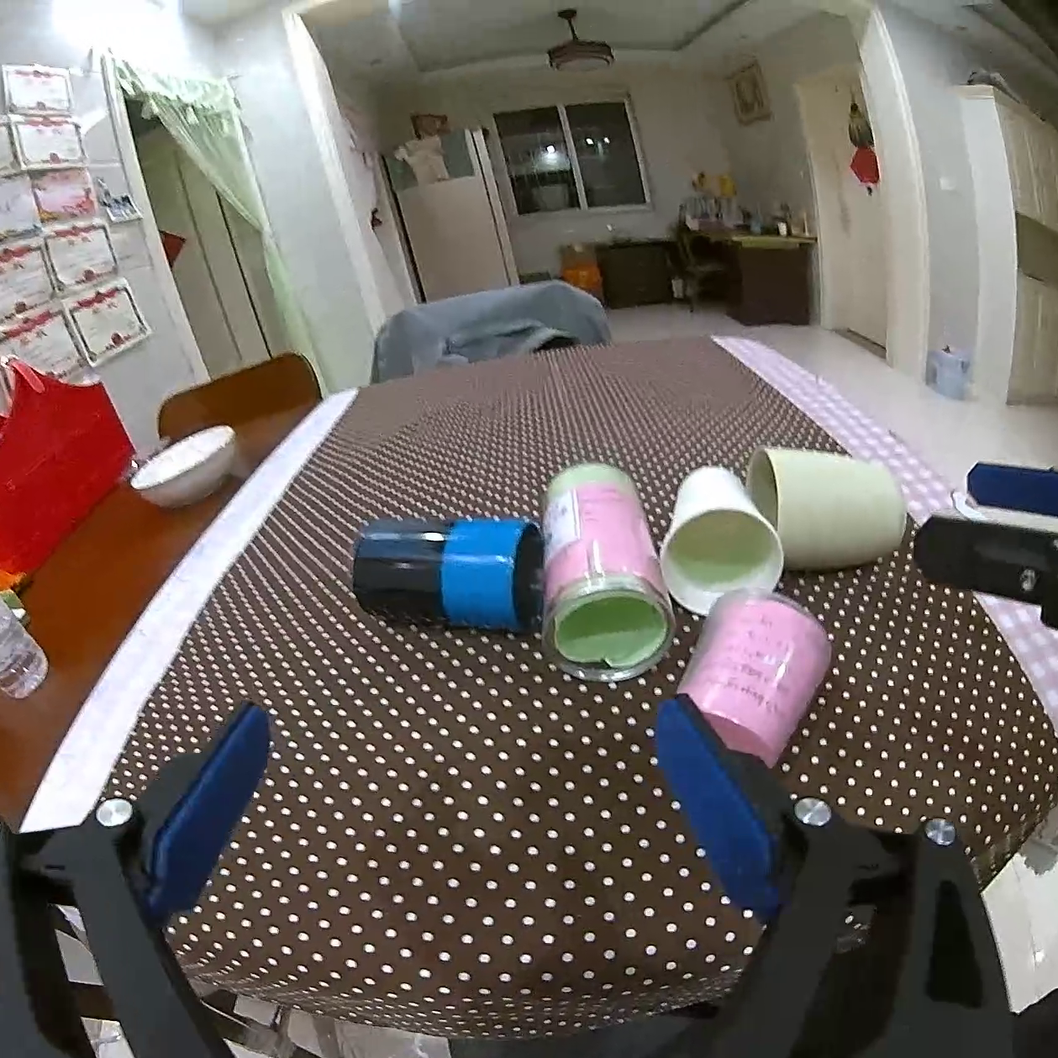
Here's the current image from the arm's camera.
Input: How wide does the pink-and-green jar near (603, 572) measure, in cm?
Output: 6.1 cm
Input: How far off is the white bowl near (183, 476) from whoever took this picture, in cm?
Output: 59.1 cm
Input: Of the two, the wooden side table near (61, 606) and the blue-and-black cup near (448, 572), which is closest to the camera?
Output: the blue-and-black cup
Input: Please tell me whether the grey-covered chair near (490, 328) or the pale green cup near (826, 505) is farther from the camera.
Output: the grey-covered chair
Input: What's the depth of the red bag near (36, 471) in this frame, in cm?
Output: 64.0 cm
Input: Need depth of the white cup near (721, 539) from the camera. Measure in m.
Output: 0.270 m
